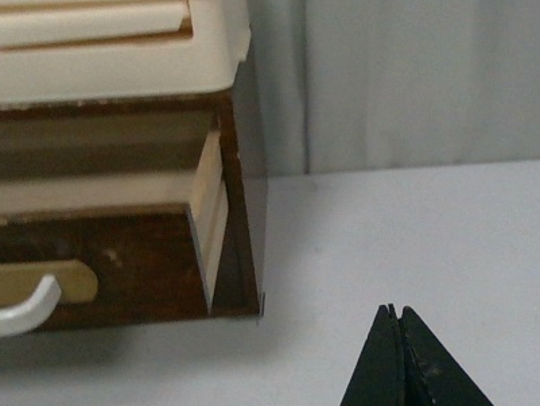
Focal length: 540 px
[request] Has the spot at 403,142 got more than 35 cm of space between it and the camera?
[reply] yep
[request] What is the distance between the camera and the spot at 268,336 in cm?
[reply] 48.1 cm
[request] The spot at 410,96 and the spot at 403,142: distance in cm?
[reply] 6.6 cm
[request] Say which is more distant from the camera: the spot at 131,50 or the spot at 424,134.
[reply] the spot at 424,134
